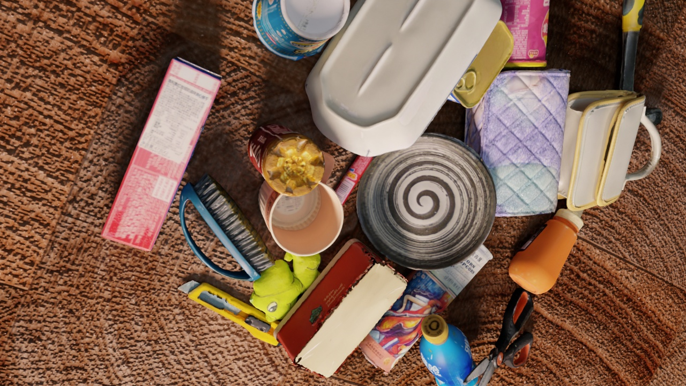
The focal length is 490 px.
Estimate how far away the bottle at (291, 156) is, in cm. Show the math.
Opposite edges: (249, 159), (324, 159)
Real span across the line of sight: about 7.9 cm
Span in pixels = 324 - 249 = 75 px
Depth = focal length * real span / span in pixels = 490 * 7.9 / 75 = 51.6 cm
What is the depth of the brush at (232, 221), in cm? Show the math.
Opposite edges: (185, 185), (255, 280)
Real span across the line of sight: about 13.9 cm
Span in pixels = sqrt((255 - 185)^2 + (280 - 185)^2) = 118 px
Depth = focal length * real span / span in pixels = 490 * 13.9 / 118 = 57.7 cm
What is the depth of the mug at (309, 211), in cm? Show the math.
Opposite edges: (322, 151), (322, 251)
Real span across the line of sight: about 11.6 cm
Span in pixels = 251 - 151 = 100 px
Depth = focal length * real span / span in pixels = 490 * 11.6 / 100 = 56.8 cm
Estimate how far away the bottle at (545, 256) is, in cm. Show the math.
Opposite edges: (567, 209), (526, 290)
Real span across the line of sight: about 13.5 cm
Span in pixels = sqrt((567 - 526)^2 + (290 - 209)^2) = 91 px
Depth = focal length * real span / span in pixels = 490 * 13.5 / 91 = 72.7 cm
